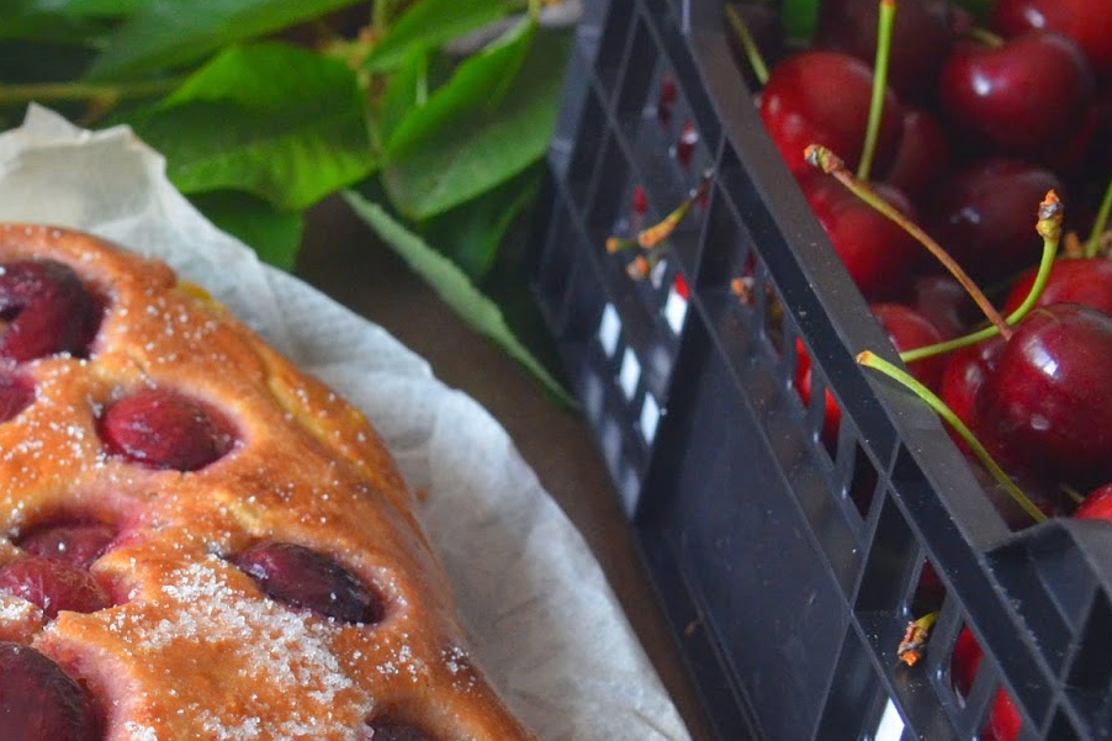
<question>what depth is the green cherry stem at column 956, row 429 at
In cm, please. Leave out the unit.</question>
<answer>38.4</answer>
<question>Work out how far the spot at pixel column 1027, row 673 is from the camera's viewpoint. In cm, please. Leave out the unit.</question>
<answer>34.1</answer>
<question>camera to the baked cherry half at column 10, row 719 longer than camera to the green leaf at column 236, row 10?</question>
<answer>No.</answer>
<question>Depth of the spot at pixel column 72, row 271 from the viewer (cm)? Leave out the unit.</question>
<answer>46.9</answer>
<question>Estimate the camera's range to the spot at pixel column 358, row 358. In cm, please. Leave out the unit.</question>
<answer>50.2</answer>
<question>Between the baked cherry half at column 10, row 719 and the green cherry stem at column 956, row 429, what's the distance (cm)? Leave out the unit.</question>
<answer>13.0</answer>
